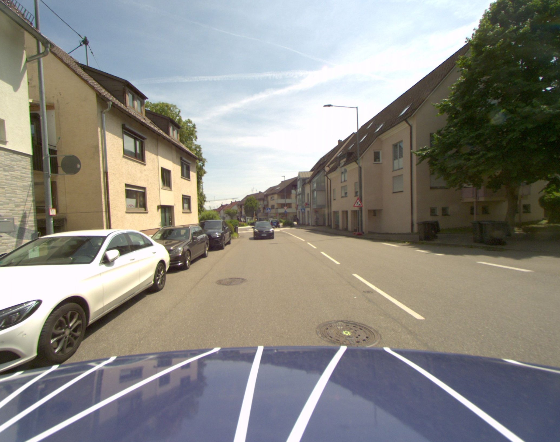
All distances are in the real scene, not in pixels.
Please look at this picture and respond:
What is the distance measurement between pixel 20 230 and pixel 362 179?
75.3 feet

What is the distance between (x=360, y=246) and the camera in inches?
554

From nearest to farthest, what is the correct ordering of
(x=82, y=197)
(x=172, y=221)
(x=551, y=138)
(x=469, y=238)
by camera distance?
(x=82, y=197)
(x=551, y=138)
(x=469, y=238)
(x=172, y=221)

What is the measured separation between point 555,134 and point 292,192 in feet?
212

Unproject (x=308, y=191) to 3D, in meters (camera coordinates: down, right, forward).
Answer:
(-5.31, 4.88, 44.58)

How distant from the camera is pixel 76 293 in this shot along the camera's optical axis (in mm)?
2872

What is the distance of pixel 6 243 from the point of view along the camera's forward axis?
576cm

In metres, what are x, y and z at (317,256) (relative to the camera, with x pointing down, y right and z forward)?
(1.56, 1.59, 10.74)

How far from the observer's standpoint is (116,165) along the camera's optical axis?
35.2 feet

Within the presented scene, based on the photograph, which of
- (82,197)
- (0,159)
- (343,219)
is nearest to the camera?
(0,159)

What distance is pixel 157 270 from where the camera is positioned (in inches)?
211

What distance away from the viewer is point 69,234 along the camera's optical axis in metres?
9.71

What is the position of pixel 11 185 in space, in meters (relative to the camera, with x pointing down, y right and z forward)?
(-0.96, -7.14, 5.98)

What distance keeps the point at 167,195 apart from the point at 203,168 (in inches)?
661

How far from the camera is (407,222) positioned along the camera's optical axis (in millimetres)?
20033

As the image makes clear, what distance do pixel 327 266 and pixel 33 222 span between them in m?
9.13

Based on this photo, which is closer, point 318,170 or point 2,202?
point 2,202

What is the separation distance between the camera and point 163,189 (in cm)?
1553

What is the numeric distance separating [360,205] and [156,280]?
57.0 feet

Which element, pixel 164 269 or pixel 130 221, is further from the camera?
pixel 130 221

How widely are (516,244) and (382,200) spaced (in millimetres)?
11959

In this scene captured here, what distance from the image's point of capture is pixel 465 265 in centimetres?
848

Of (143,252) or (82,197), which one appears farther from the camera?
(82,197)
